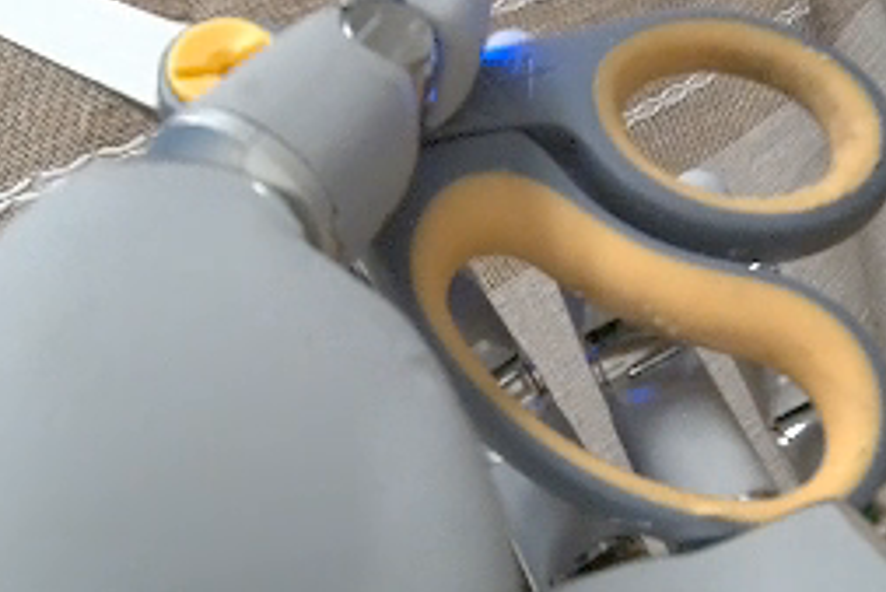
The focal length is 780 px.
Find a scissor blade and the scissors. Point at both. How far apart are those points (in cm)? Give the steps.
Scissor blade: pixel (106, 40), depth ≈ 12.8 cm
Scissors: pixel (541, 187), depth ≈ 11.1 cm
Offset across the image ≈ 7.5 cm
Depth offset = 12.8 - 11.1 = 1.7 cm
Distance = √(offset across the image² + depth offset²) = √(7.5² + 1.7²) = 7.7 cm
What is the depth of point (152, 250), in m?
0.062
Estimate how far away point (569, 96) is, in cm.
11.7
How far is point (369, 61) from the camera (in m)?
0.092
